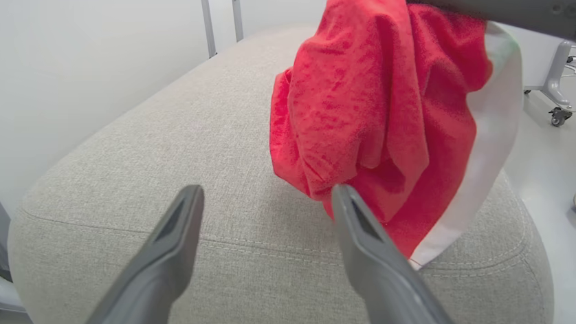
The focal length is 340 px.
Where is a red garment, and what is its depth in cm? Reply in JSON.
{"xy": [374, 127], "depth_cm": 16.5}
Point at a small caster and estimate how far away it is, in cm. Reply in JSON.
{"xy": [560, 113], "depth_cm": 110.7}
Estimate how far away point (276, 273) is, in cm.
26.9
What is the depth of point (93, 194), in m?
0.342
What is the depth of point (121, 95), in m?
0.931
